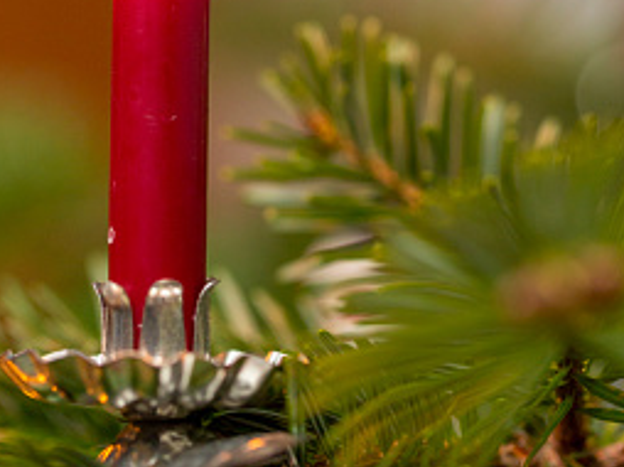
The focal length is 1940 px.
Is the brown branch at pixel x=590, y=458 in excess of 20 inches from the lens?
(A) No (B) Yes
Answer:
(A)
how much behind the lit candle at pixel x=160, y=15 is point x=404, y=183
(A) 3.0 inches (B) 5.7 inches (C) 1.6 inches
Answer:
(A)
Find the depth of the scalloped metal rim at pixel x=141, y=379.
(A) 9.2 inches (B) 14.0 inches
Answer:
(A)
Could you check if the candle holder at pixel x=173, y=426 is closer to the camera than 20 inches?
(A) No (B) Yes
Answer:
(B)
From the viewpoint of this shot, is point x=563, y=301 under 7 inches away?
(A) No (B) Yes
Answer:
(A)
